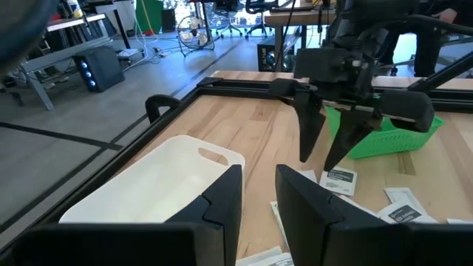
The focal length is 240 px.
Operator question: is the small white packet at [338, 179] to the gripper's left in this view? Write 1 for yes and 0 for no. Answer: 0
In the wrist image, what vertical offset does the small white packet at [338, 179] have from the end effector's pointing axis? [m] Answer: down 0.139m
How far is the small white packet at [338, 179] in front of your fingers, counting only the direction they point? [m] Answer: 0.234m
